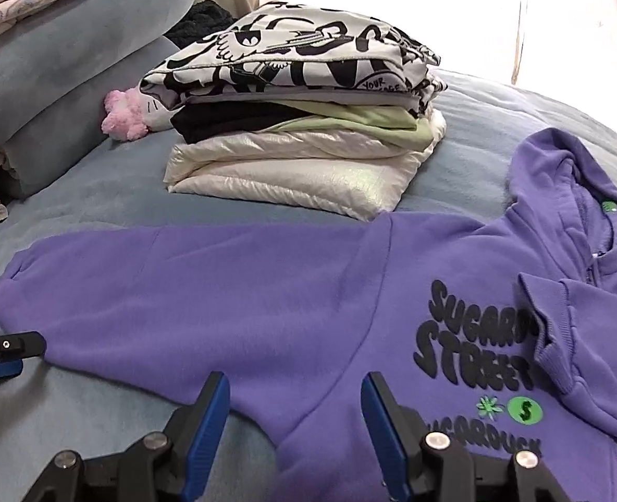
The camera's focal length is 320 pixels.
Question: Which is closer to the camera if you compare point (47, 185) and point (488, 408)?
Answer: point (488, 408)

Question: Give the depth of the purple hoodie @ (324, 312) relative to the camera.
Answer: about 19.8cm

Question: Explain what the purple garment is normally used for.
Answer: It is worn on the upper body to keep warm.

Question: How far does the camera sit from point (50, 368)?
Answer: about 17.5cm

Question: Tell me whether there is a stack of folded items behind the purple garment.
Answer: Yes, a stack of folded items sits behind the purple garment.

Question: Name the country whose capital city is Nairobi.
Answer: Kenya

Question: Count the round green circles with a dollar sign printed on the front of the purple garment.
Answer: One circle

